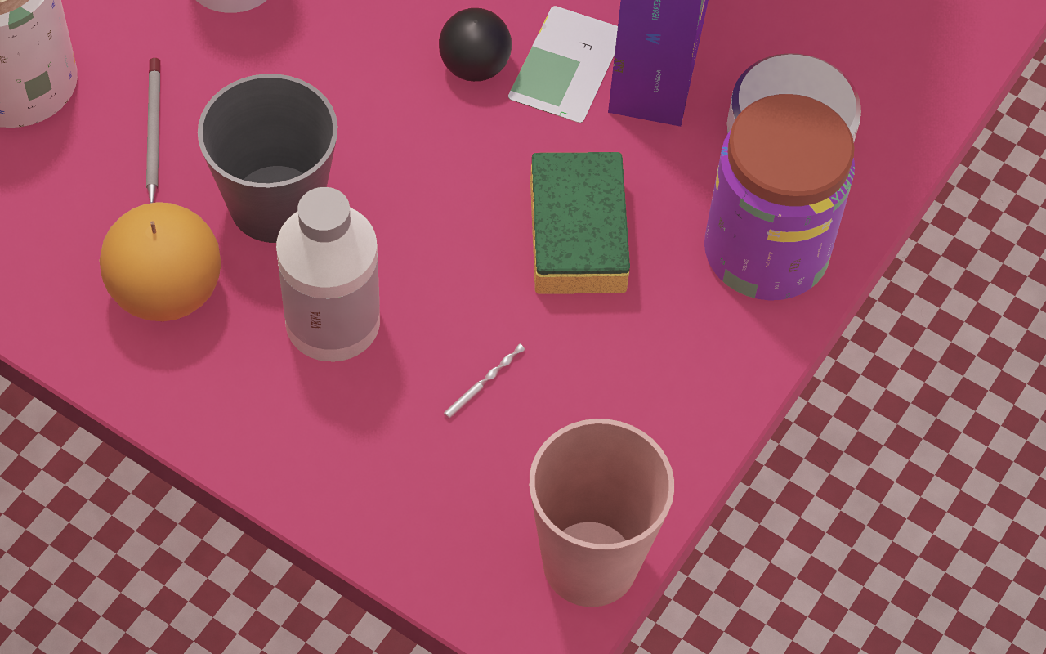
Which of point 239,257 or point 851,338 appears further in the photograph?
point 851,338

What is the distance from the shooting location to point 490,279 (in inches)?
54.49

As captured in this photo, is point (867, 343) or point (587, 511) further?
point (867, 343)

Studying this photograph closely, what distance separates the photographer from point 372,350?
1.355m

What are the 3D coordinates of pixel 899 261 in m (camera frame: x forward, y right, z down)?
(2.342, 0.405, -0.071)

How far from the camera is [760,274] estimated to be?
1.352 meters

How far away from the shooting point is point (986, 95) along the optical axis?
1.472m

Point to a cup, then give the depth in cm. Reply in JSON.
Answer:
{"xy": [267, 148], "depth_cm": 140.4}

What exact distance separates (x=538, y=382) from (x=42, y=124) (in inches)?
14.82

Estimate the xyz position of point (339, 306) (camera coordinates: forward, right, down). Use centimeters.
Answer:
(129.4, -10.9, -1.2)

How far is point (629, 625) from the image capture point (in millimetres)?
1267

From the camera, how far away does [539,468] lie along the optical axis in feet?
3.959

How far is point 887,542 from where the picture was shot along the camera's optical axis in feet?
7.125

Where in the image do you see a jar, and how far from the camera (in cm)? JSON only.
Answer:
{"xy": [779, 196], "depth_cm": 128.3}

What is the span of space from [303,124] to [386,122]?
79mm

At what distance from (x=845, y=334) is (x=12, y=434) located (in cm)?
86.7

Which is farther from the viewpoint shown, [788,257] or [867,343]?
[867,343]

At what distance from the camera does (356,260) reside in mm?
1275

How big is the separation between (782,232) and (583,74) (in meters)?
0.227
